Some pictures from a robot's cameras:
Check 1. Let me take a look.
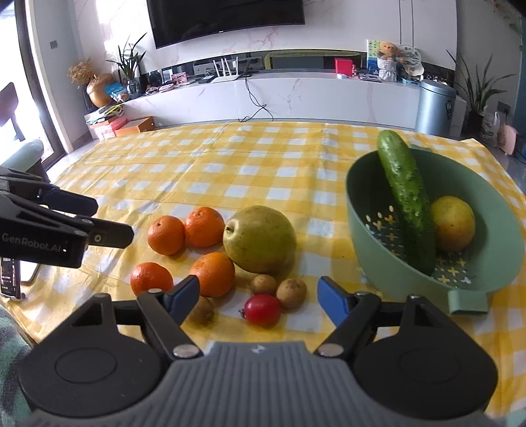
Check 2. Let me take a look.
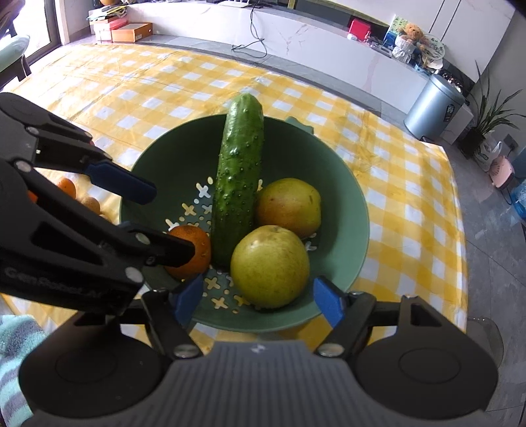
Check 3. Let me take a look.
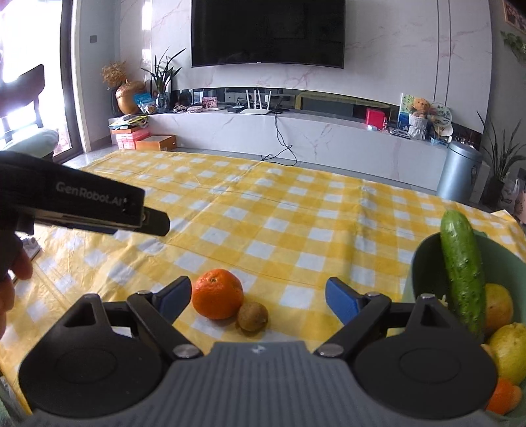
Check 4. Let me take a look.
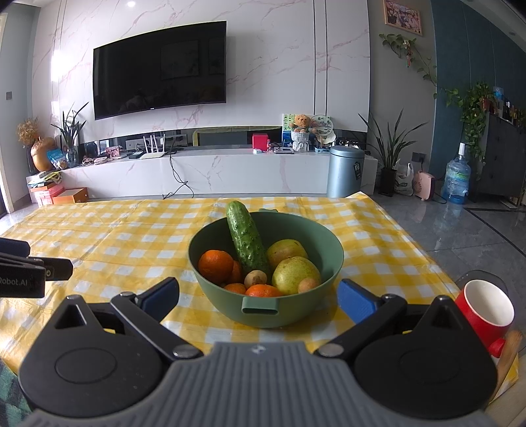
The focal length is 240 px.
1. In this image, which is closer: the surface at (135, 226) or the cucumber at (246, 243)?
cucumber at (246, 243)
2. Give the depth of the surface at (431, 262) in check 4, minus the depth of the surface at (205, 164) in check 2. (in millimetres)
132
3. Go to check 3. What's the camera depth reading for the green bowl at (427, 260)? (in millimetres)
177
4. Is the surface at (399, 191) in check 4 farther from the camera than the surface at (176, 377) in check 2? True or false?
True.
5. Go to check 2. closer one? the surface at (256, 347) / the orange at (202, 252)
surface at (256, 347)
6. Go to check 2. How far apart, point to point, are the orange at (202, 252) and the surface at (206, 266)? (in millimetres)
19
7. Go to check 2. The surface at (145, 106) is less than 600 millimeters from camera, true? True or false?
True.
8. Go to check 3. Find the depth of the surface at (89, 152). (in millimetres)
2133
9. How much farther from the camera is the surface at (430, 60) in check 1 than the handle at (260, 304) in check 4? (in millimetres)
977
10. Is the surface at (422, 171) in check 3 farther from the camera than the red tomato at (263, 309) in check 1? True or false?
True.
